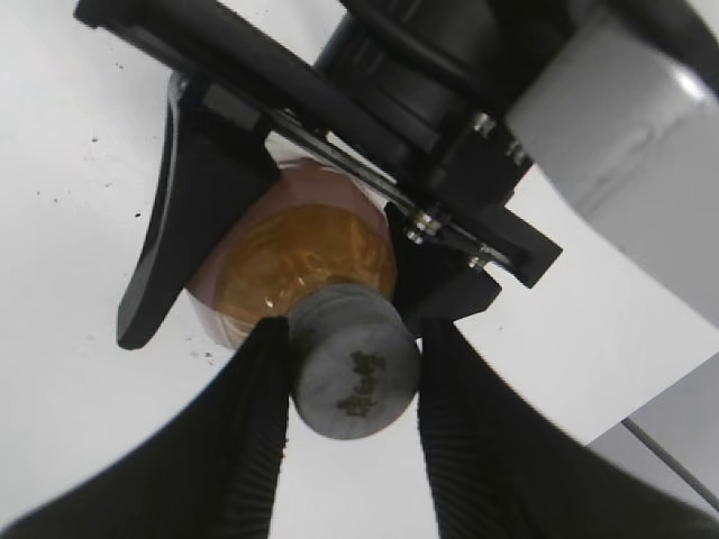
At what distance from the camera does the spot at (488,321) appear? I need it in millimeters. Roughly is fine. Just the number.
Answer: 397
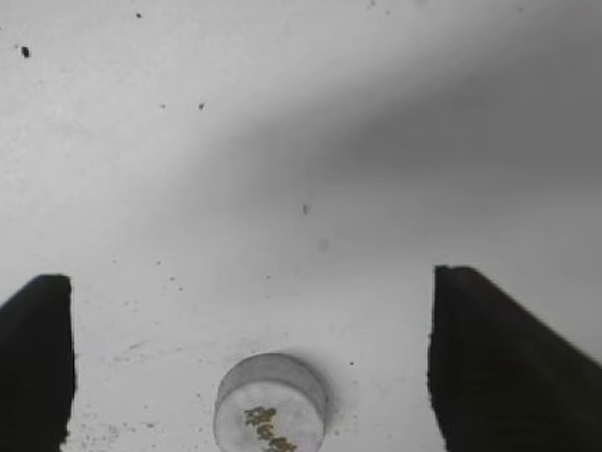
At what distance from the camera does the small round silvery-white ribbed cap @ (268,414) appear? I need it in millimeters. Roughly is fine. Just the number.
Answer: 181
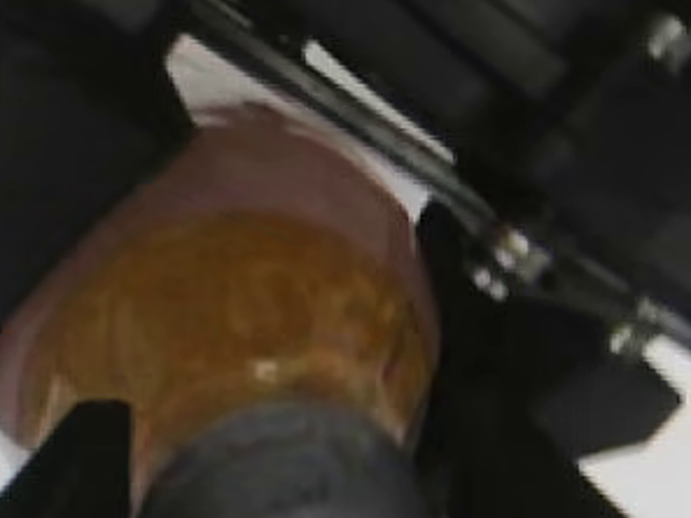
At what distance from the camera does the spot at (145,117) appear? I need it in millimeters. Roughly is fine. Just the number.
Answer: 112
